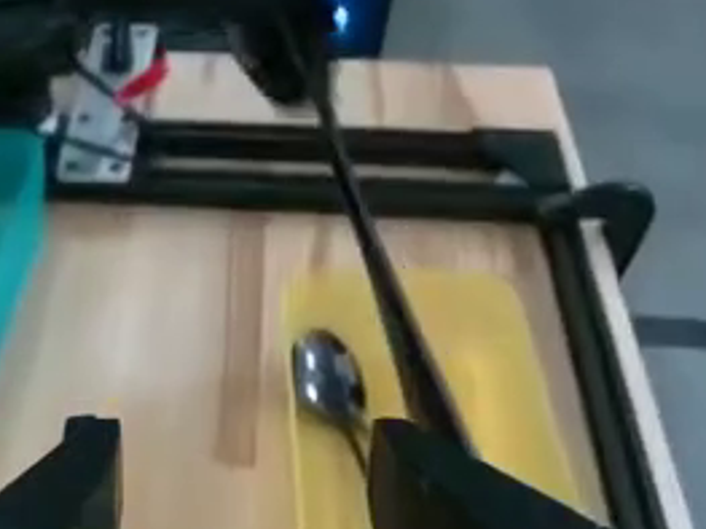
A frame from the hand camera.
If I drew a straight line from the spot at <283, 157> to the spot at <387, 482>, how long would it be? [inches] A rough figure will do. Say it as you would aloud. -> twenty-one inches
What's the camera's distance to the spot at <283, 157>? [inches] A rough figure will do. Say it as you would aloud. -> twenty-five inches
If I'm looking through this camera, how far away is the spot at <495, 455>? [inches] A rough figure will do. Say it as you would aloud. -> nineteen inches
Determine the additional camera distance of the spot at <116, 119> over the spot at <387, 482>. [inches] A rough figure will do. Say it as you would aloud. -> twenty inches
Relative to the camera, is the spot at <685, 277> farther off than the spot at <468, 516>? -> yes
Looking at this photo, what's the depth of the spot at <436, 157>? [inches] A rough figure will do. Say it as you would aloud. -> twenty-five inches
